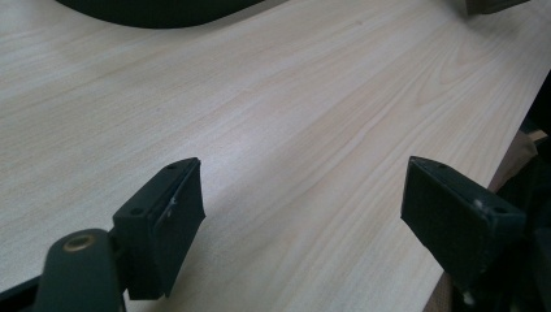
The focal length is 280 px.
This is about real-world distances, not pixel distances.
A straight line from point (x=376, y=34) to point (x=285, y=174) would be 6.1 in long.
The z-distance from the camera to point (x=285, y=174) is 5.9 in.
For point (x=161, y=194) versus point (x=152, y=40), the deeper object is point (x=152, y=40).
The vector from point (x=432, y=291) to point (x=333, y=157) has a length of 3.4 in.
